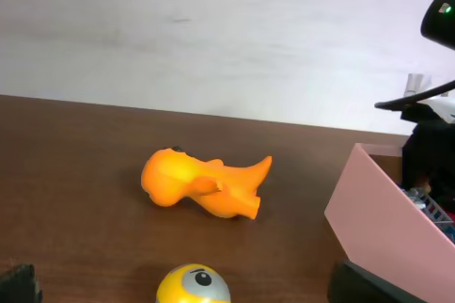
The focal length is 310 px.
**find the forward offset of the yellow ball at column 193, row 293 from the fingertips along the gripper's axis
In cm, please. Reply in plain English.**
The approach depth from the fingertips to the yellow ball at column 193, row 293 is about 8.8 centimeters.

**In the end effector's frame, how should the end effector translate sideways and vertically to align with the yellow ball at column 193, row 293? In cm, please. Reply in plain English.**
The alignment correction needed for the yellow ball at column 193, row 293 in the gripper's own frame is 0.5 centimeters right and 10.4 centimeters down.

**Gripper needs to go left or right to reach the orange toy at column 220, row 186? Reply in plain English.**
Aligning the TCP with the orange toy at column 220, row 186 requires a shift to the right.

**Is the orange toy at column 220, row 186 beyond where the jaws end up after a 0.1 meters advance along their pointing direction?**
Yes

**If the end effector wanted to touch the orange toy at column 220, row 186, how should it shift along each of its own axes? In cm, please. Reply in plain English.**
The fingertips will meet the orange toy at column 220, row 186 after a gripper-frame move of 3.4 centimeters right, 8.4 centimeters down and 20.9 centimeters forward.

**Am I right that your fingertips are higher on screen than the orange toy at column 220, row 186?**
No.

